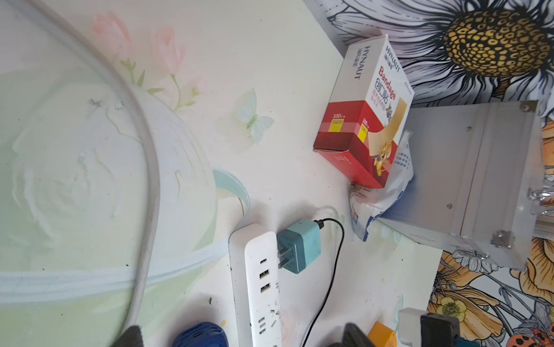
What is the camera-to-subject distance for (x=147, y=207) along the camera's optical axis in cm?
19.3

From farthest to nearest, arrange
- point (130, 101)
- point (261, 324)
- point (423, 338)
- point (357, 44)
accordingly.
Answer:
point (357, 44)
point (423, 338)
point (261, 324)
point (130, 101)

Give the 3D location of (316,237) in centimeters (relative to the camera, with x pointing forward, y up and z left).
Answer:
(30.7, -6.7, -4.2)

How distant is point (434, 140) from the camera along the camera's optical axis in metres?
0.390

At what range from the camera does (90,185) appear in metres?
0.166

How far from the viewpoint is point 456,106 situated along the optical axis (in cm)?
38.6

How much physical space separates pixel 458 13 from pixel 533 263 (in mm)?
651

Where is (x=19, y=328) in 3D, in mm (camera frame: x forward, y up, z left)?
(144, -89, 158)

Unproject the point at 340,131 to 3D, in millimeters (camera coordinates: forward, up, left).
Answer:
(311, 43, -67)

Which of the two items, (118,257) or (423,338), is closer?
(118,257)

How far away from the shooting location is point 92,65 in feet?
0.530

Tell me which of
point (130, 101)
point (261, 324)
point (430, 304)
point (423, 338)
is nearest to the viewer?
point (130, 101)

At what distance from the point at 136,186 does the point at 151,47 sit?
0.093 metres

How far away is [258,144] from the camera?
26.5 centimetres

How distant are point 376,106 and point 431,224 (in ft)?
0.509

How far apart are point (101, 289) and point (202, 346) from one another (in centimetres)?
9.2

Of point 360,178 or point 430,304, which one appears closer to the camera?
point 360,178

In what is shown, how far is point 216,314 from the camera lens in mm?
250

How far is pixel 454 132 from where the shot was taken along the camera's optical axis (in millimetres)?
379

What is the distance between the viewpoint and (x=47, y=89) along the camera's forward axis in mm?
147

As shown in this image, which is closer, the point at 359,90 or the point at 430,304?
the point at 359,90

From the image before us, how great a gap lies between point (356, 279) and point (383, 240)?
0.298 feet

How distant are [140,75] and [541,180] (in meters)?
0.557
